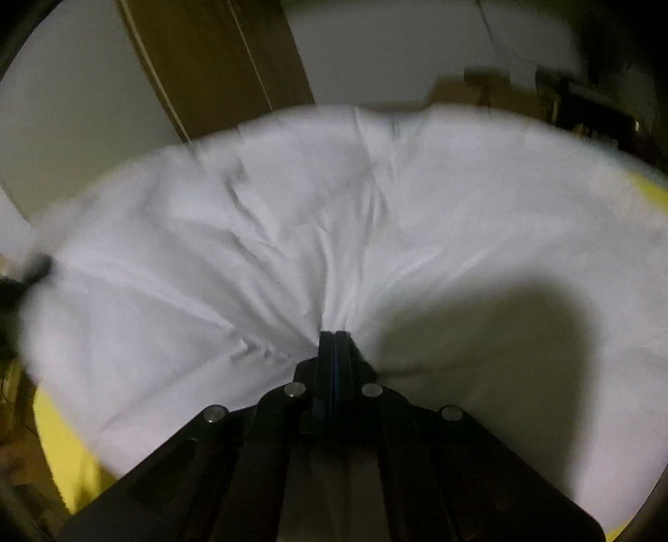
the spot at 201,109 range from camera (cm)	64.1
distance the spot at 520,110 to the spot at 323,58 (cm)	114.3
extra camera distance the spot at 434,90 compared to the spot at 218,430 (cm)	84.2
closer to viewer the spot at 520,110 vs the spot at 193,84	spot at 193,84
distance between the spot at 193,84 and the spot at 201,109 (cm)	10.4
the spot at 450,408 distance to camera (cm)	6.6
depth at the spot at 323,58 (cm)	113.9
